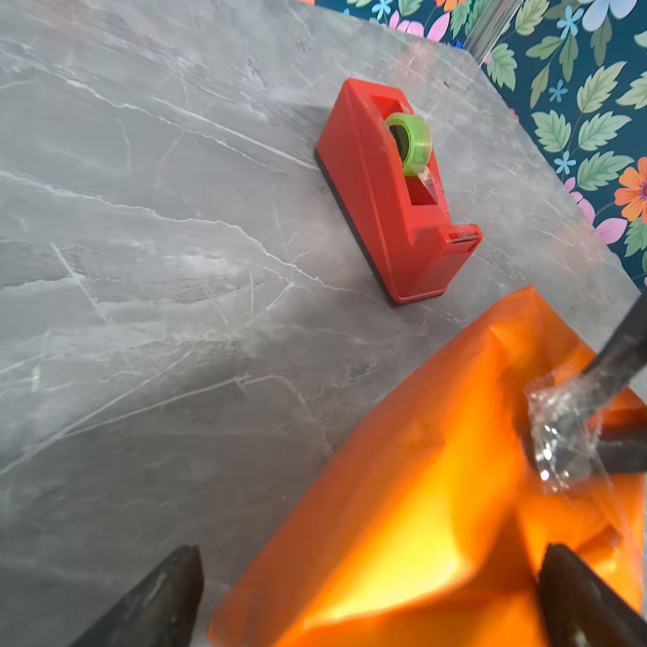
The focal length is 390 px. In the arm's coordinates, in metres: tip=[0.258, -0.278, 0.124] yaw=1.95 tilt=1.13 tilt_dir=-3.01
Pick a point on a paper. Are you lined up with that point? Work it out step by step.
Paper: pixel (410, 508)
Where the gripper would land if lowered vertically: (378, 562)
Gap right in the picture ≈ -0.001 m
Gap up in the picture ≈ 0.009 m
Picture right, in the arm's axes = (cos(yaw), sin(yaw)) = (cos(1.95), sin(1.95)) = (-0.370, 0.929)
Picture up, in the arm's axes = (-sin(yaw), cos(yaw)) = (-0.929, -0.370)
Move = gap right * picture right + gap up * picture up = -0.001 * (-0.370, 0.929) + 0.009 * (-0.929, -0.370) = (-0.008, -0.004) m
New position = tip + move = (0.258, -0.278) + (-0.008, -0.004) = (0.250, -0.282) m
Distance to move = sqrt((-0.008)^2 + (-0.004)^2) = 0.009 m
Lined up (within 0.02 m)? 0.009 < 0.02, so yes
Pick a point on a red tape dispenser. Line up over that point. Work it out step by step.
Red tape dispenser: pixel (399, 192)
Where the gripper would land if lowered vertically: (378, 562)
Gap right in the picture ≈ 0.041 m
Gap up in the picture ≈ 0.227 m
Picture right, in the arm's axes = (cos(yaw), sin(yaw)) = (cos(1.95), sin(1.95)) = (-0.370, 0.929)
Picture up, in the arm's axes = (-sin(yaw), cos(yaw)) = (-0.929, -0.370)
Move = gap right * picture right + gap up * picture up = 0.041 * (-0.370, 0.929) + 0.227 * (-0.929, -0.370) = (-0.226, -0.046) m
New position = tip + move = (0.258, -0.278) + (-0.226, -0.046) = (0.032, -0.324) m
Distance to move = sqrt((-0.226)^2 + (-0.046)^2) = 0.231 m
Lined up before the move (within 0.02 m)? 0.231 >= 0.02, so no
